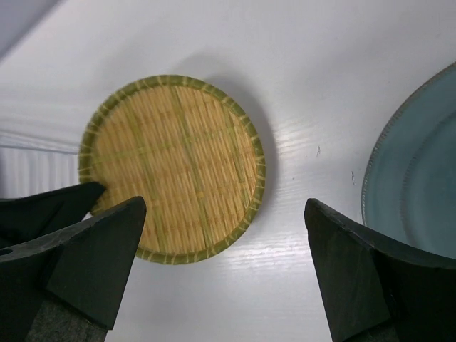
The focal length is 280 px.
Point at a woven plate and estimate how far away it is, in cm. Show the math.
Location: (168, 140)
Edge pixels: (104, 101), (242, 232)
Apparent size = sqrt((242 - 104)^2 + (232 - 101)^2) = 190 px
Real size ≈ 18.5 cm
Depth = focal length * real size / apparent size = 280 * 18.5 / 190 = 27.3 cm
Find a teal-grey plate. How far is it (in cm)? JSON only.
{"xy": [409, 184], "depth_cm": 20.6}
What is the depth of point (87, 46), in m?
0.37
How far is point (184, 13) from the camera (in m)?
0.29
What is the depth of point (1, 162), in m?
0.52
